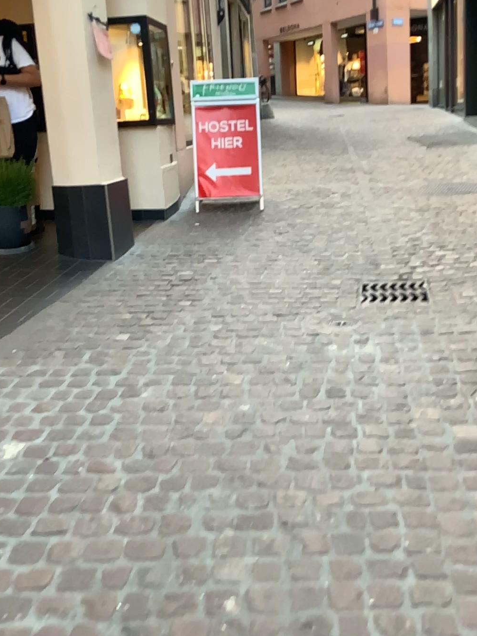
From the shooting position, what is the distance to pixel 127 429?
2758 millimetres

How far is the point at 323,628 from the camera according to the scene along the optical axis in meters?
1.77

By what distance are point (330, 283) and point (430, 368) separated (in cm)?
138

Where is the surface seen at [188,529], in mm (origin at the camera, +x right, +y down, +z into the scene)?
(-140, 591, 2162)

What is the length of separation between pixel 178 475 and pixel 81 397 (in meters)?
0.77

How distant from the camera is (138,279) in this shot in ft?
15.3

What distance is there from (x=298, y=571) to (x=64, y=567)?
61cm

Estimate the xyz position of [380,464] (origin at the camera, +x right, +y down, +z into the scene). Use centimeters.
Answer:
(45, 47, 242)

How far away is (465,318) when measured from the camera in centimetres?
363

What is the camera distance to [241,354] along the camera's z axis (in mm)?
3409

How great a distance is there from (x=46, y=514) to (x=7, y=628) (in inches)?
18.3

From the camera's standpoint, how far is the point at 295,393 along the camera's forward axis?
298 centimetres

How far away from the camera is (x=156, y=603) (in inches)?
73.9

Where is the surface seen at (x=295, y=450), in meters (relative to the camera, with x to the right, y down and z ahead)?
(0.19, 0.44, 2.55)

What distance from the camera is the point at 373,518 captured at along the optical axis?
215cm

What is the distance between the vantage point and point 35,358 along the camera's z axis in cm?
348
